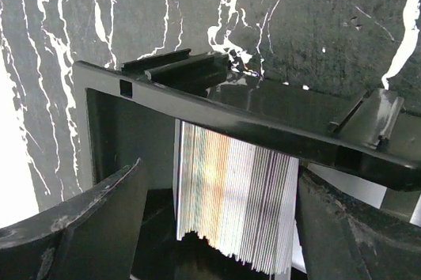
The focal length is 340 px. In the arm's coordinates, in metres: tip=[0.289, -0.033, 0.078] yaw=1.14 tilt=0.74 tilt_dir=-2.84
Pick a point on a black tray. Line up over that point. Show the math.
Black tray: at (304, 147)
Going straight down, the gripper lands at: (223, 166)
Error right in the picture ≈ 0.042 m
Error up in the picture ≈ 0.026 m
Picture right, in the arm's axes = (cos(yaw), sin(yaw)) = (cos(1.14), sin(1.14)) = (0.418, 0.909)
Picture up, in the arm's axes = (-sin(yaw), cos(yaw)) = (-0.909, 0.418)
Move = error right × picture right + error up × picture up = 0.042 × (0.418, 0.909) + 0.026 × (-0.909, 0.418) = (-0.006, 0.049) m
Goal = tip + move = (0.289, -0.033) + (-0.006, 0.049) = (0.283, 0.016) m
Length of the move = √((-0.006)² + 0.049²) = 0.049 m
Lined up already (within 0.02 m)? 0.049 ≥ 0.02, so no
